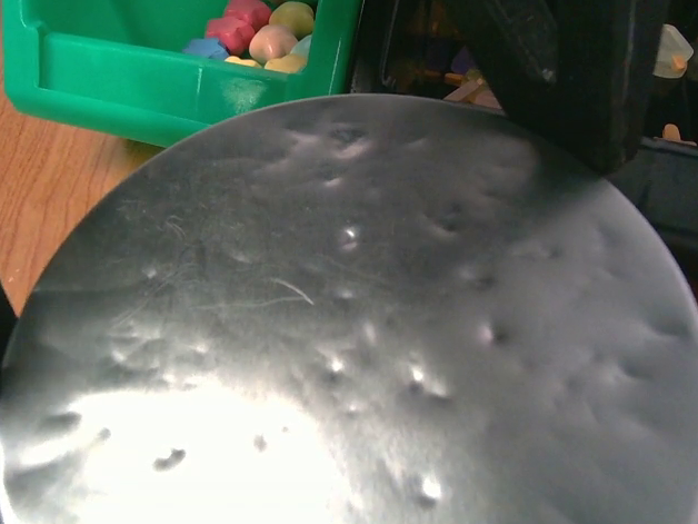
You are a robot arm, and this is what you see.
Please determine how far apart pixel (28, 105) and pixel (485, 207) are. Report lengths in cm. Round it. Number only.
16
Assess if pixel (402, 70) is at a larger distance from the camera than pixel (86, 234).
yep
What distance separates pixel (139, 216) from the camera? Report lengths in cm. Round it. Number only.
6
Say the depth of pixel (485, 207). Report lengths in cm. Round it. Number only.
6
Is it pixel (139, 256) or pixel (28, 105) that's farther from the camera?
pixel (28, 105)
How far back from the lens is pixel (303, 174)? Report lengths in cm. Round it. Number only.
7
